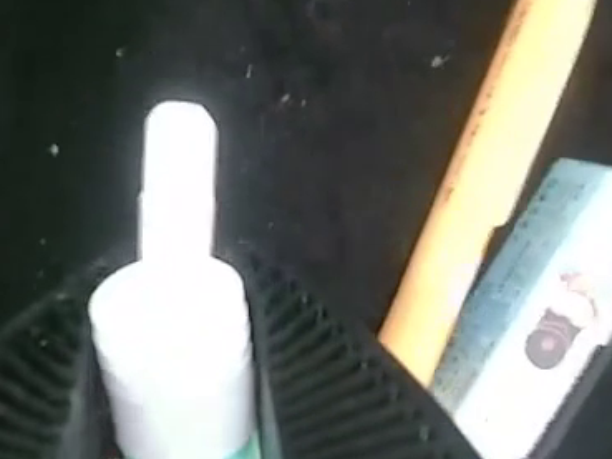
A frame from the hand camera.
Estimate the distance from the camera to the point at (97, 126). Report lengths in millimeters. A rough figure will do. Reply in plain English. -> The point at (97, 126) is at a depth of 127mm.
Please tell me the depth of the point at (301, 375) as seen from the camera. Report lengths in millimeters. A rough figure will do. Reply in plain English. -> The point at (301, 375) sits 104mm from the camera.
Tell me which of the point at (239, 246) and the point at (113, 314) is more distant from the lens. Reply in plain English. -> In terms of distance to the camera, between the point at (239, 246) and the point at (113, 314) the larger belongs to the point at (239, 246).
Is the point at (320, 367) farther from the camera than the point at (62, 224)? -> no
